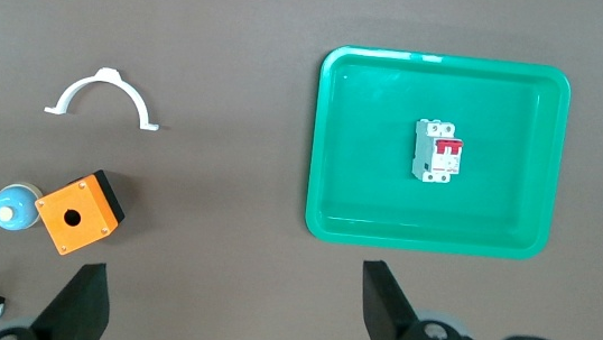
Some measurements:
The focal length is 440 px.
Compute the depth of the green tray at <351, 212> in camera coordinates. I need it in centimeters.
60.6
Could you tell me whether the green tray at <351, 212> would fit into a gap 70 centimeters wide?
yes
